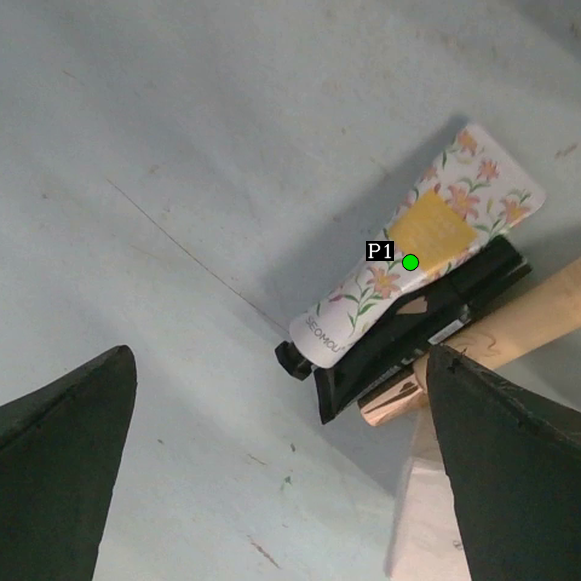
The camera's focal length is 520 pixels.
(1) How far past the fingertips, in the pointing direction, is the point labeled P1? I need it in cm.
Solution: 4.7cm
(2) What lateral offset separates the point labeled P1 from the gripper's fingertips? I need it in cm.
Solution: right 4.7cm
